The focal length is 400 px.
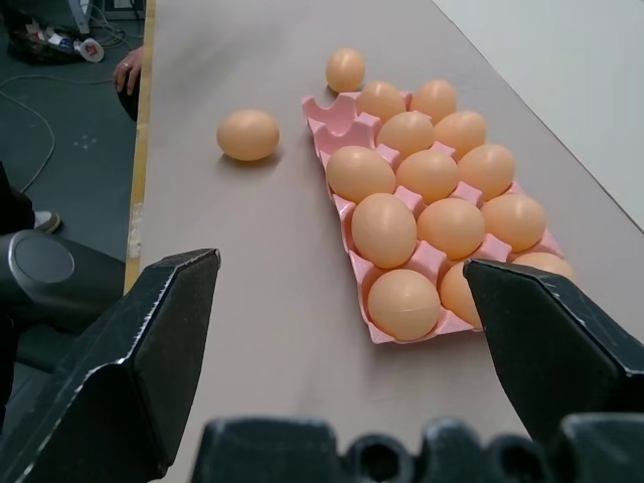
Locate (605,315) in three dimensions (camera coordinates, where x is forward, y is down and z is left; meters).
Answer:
(0.066, 0.013, -0.048)

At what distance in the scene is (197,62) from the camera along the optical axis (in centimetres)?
41.9

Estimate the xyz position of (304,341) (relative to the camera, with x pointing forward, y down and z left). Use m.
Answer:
(0.231, 0.060, 0.008)

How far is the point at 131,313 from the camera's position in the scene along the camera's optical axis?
0.208 ft

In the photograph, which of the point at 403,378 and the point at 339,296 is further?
the point at 339,296

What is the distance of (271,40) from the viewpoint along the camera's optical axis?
0.46 m

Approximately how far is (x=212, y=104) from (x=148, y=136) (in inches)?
2.77

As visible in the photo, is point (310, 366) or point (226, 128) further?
point (226, 128)

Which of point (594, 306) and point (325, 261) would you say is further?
point (325, 261)

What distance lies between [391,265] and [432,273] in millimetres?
24

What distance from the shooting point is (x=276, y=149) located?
1.105 feet

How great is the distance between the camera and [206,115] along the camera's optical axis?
14.17 inches

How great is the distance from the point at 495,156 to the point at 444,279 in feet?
0.36

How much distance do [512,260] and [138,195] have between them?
264 mm

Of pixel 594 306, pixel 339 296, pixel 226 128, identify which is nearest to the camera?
pixel 594 306

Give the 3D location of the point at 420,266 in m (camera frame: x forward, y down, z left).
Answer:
(0.233, 0.016, -0.060)

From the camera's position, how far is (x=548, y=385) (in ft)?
0.23

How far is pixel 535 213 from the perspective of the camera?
9.77 inches

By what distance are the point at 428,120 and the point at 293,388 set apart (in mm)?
218

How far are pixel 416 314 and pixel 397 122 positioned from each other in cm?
16.1

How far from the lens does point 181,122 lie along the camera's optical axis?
1.154 feet

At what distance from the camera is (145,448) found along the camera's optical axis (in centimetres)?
6.4

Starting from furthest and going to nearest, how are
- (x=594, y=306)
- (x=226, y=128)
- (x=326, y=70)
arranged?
(x=326, y=70) > (x=226, y=128) > (x=594, y=306)
